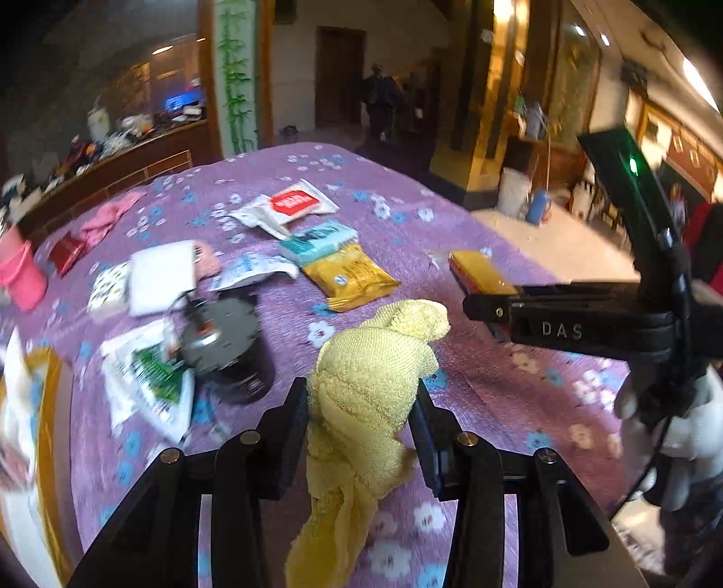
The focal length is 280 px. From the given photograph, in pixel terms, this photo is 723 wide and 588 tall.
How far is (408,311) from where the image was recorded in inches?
5.15

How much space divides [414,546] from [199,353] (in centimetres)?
17.3

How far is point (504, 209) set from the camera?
2101 mm

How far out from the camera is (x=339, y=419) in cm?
8.9

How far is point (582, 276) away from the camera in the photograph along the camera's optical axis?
1628mm

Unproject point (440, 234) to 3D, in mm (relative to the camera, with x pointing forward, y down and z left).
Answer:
(345, -102, -110)

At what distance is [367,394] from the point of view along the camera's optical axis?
0.295 feet

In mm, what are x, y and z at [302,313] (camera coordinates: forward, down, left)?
(241, 1, 48)

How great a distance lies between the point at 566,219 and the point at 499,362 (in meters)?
3.295

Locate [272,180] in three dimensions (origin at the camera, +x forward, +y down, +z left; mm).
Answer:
(457, -244, 157)

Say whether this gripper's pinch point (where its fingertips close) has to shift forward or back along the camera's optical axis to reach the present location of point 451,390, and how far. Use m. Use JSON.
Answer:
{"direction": "forward", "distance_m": 0.062}

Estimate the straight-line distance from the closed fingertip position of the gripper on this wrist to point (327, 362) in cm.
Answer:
3.6

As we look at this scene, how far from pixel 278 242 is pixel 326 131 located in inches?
180.14

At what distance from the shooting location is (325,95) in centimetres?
354.3

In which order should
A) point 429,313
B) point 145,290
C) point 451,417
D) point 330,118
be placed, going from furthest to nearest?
point 330,118 > point 145,290 > point 429,313 > point 451,417

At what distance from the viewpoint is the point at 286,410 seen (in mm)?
92

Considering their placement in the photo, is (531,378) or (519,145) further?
(519,145)

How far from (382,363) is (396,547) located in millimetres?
120

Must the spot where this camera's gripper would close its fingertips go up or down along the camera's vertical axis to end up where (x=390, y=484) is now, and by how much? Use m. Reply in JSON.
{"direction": "down", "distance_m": 0.028}

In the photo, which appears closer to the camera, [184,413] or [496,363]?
[184,413]

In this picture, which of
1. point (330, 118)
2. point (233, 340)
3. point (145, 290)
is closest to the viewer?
point (233, 340)

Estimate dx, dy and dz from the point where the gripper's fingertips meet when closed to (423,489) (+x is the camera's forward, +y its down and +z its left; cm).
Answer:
(1.2, 7.5, -4.1)

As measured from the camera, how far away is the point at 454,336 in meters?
0.230

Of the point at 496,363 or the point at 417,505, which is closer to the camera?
the point at 417,505

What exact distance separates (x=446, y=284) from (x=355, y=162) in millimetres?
399

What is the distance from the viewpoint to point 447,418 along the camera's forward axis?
0.281 feet

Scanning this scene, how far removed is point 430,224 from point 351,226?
10.9 centimetres
